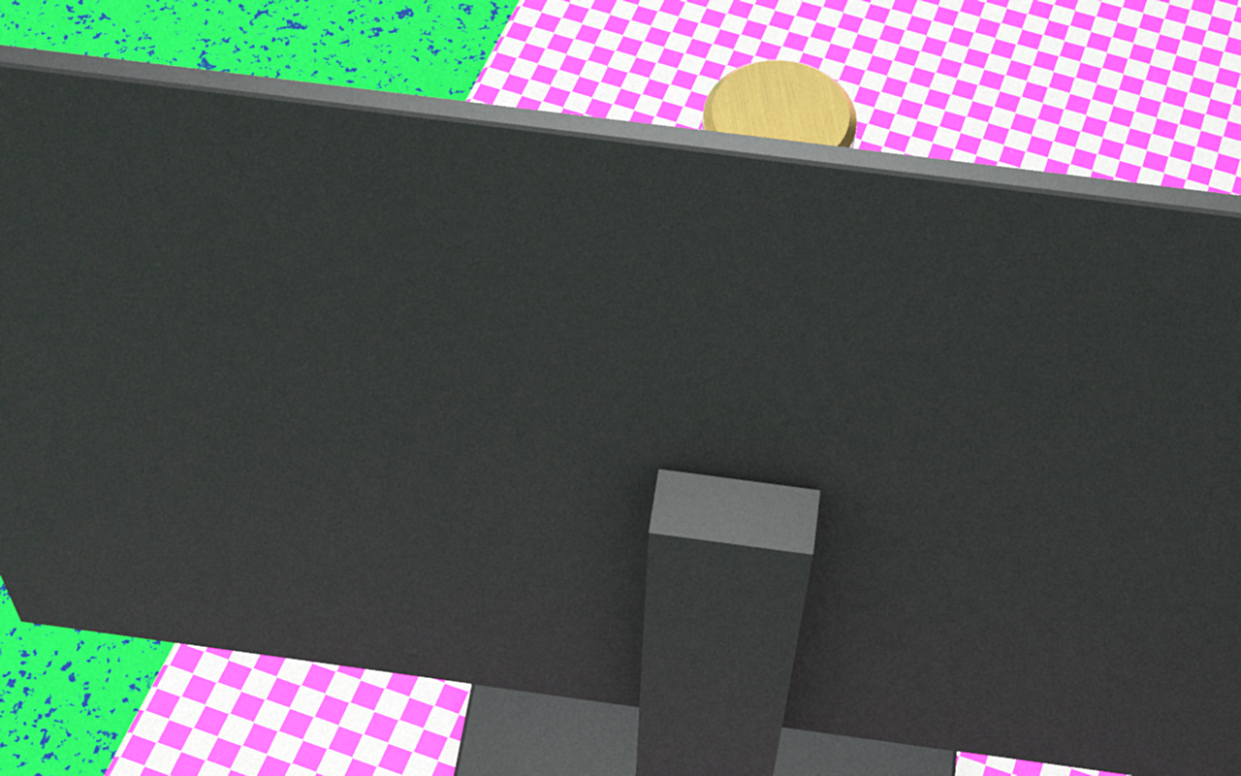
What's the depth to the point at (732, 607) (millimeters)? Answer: 782 millimetres.
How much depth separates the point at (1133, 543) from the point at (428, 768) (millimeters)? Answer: 241 millimetres.
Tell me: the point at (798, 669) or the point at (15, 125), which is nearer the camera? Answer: The point at (15, 125).
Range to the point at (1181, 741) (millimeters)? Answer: 877 millimetres.
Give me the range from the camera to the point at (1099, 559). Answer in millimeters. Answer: 771 millimetres.
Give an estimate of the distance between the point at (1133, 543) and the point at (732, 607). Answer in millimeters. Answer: 139 millimetres.
